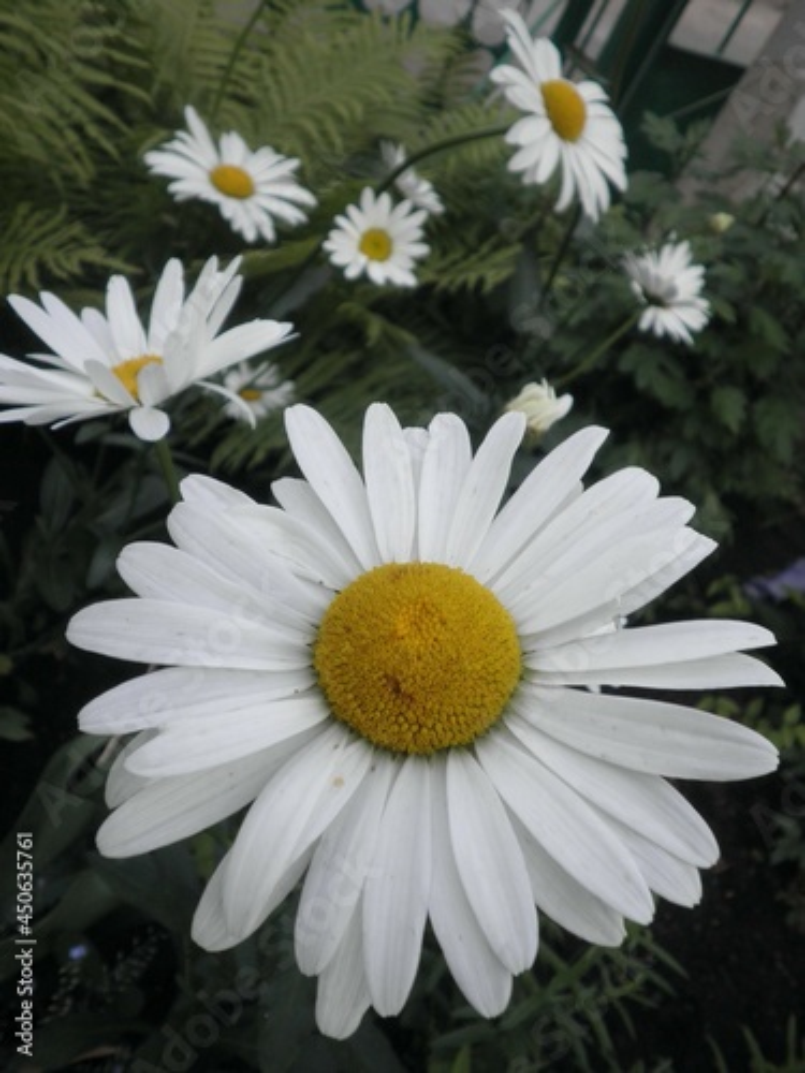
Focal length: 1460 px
Which of point column 95, row 335 and the out-of-focus white flower at column 561, row 125 is at the greater distance from the camera? Answer: out-of-focus white flower at column 561, row 125
Length of the straight line joining the white flower with yellow center at column 423, row 707 and the out-of-focus white flower at column 561, row 125, in millimeters? Leave out the unit. Answer: 252
Find the distance between the yellow pollen disc at column 417, row 657 and the camera. Use millimeters. Leave out the unit. Answer: 196
Depth of the white flower with yellow center at column 423, row 707 from the viewer, in millimeters? Leave out the unit. Answer: 196
Can you tell how far the white petal at column 649, row 735 is from the camera, in millimeters? Leave out the unit. Answer: 194
Point column 778, row 355 or point column 535, row 541, which one's closer? Answer: point column 535, row 541
